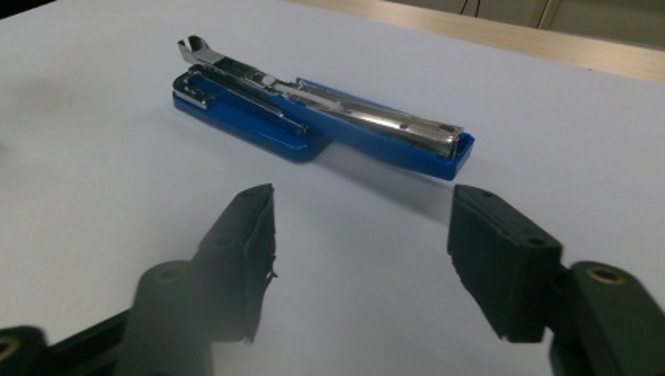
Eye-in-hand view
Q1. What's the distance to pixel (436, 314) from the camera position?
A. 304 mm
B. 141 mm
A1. B.

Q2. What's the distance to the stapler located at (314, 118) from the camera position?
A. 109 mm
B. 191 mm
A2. B.

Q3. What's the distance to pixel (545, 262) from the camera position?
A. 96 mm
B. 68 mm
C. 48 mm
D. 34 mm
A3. B.

